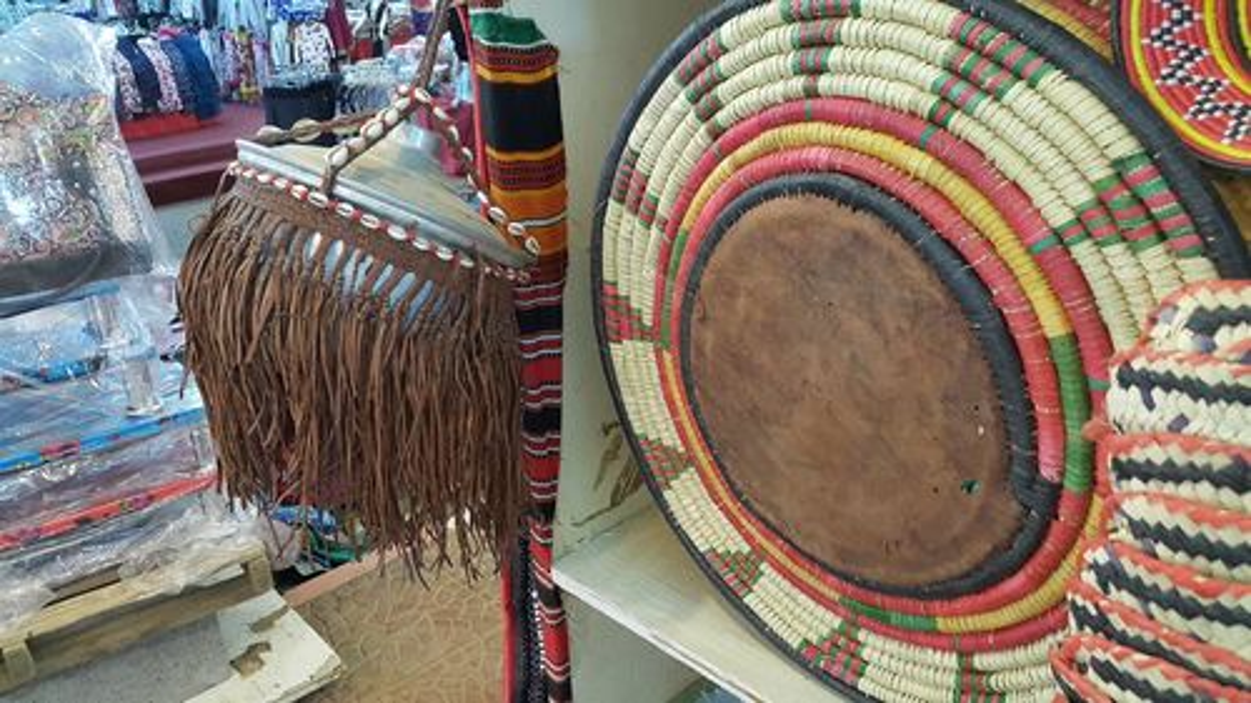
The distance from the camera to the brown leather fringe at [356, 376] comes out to 103.1 cm.
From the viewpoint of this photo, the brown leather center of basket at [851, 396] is 99.0 cm away.
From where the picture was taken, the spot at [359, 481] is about 105.8 cm away.
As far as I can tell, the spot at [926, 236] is 94.8 cm from the camera.
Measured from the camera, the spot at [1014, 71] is 92.2 cm away.
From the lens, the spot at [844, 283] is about 97.8 cm away.
